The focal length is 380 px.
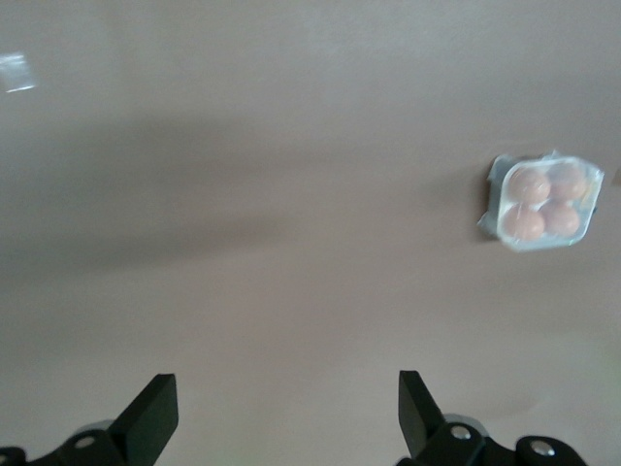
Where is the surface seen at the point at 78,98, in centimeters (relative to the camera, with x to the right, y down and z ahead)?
(-22.3, -13.1, 35.3)

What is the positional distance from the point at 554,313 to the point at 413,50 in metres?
0.439

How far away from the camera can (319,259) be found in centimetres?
46.1

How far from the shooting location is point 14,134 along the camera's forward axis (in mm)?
356

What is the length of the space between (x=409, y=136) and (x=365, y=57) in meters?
0.098

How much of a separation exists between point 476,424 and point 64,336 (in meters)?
0.630

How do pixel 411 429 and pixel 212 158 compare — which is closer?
pixel 411 429

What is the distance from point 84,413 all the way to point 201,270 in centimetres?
26.1

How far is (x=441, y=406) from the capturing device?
0.599 m

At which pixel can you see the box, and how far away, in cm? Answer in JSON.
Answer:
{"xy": [545, 203], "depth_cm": 44.5}

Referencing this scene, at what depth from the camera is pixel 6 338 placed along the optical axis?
0.433m

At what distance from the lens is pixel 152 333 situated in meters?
0.462

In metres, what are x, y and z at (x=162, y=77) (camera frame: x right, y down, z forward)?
(-0.145, -0.154, 0.358)

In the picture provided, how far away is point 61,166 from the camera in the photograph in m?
0.373

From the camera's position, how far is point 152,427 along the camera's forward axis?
0.419ft

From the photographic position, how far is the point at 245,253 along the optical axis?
442 mm

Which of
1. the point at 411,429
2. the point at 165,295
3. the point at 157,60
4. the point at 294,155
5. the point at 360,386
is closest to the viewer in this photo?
the point at 411,429

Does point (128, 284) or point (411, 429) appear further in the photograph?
point (128, 284)
